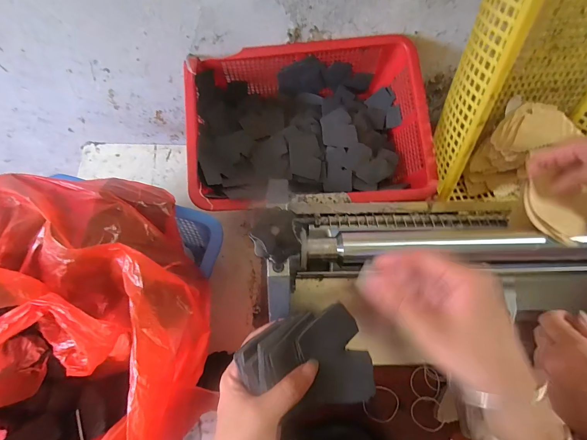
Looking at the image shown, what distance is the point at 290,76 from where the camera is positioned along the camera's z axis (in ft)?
1.875

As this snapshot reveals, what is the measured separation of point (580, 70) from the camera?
52.0 cm

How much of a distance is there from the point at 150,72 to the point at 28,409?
0.543m

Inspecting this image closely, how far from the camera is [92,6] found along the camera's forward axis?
1.402ft

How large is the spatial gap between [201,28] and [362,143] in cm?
32.4

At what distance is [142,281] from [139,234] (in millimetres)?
95

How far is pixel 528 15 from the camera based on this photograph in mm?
314

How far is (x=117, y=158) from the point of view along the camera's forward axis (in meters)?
0.622

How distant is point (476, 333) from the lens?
7.74 inches

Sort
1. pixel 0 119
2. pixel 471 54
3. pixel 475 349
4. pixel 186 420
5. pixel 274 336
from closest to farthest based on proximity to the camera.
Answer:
pixel 475 349 < pixel 274 336 < pixel 186 420 < pixel 471 54 < pixel 0 119

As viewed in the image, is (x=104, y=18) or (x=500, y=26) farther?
(x=104, y=18)

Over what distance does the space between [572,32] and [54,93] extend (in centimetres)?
91.8

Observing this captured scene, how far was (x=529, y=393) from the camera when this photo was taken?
195 millimetres

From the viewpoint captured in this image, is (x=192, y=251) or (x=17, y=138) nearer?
(x=192, y=251)

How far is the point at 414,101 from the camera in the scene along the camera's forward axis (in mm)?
506

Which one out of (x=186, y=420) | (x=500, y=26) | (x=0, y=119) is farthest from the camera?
(x=0, y=119)

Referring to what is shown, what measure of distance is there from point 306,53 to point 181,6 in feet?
0.685

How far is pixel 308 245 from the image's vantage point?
0.332 metres

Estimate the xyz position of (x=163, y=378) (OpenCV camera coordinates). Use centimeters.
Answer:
(-12.7, 15.5, 29.1)

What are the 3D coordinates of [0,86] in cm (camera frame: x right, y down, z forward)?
(-55.0, -25.0, 56.1)

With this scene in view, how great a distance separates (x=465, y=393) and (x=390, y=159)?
15.33 inches

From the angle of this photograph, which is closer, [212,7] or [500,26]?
[500,26]

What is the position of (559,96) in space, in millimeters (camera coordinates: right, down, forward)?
(491, -228, 554)
